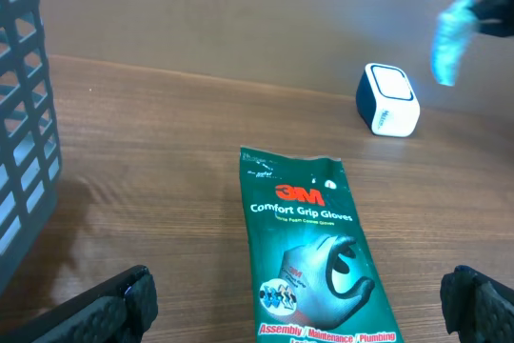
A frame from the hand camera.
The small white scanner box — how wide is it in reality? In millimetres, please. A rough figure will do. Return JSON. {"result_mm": 115}
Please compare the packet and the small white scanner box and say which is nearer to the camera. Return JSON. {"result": "packet"}
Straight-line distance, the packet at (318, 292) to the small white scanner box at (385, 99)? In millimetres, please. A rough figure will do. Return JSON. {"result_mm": 373}
